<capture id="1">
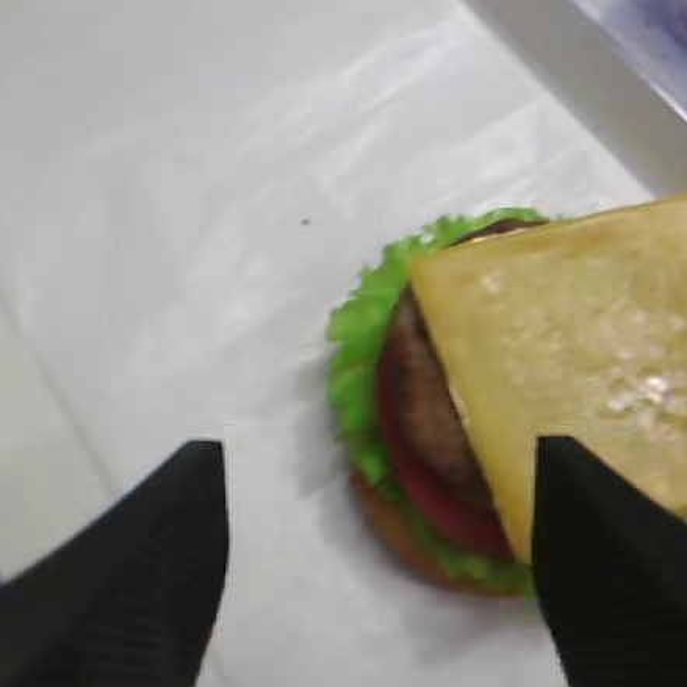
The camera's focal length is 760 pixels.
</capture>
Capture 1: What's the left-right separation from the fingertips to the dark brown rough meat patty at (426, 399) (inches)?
0.5 in to the right.
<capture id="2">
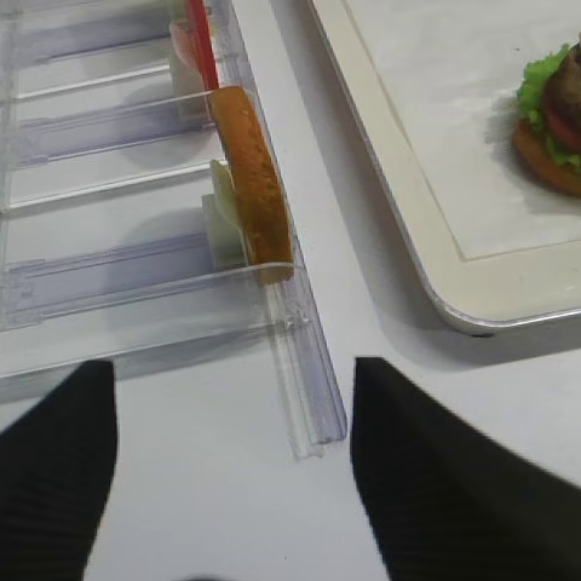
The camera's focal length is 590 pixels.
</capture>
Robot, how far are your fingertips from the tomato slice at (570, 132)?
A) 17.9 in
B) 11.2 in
B) 11.2 in
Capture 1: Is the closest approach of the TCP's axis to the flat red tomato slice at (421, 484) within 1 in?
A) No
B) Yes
A) No
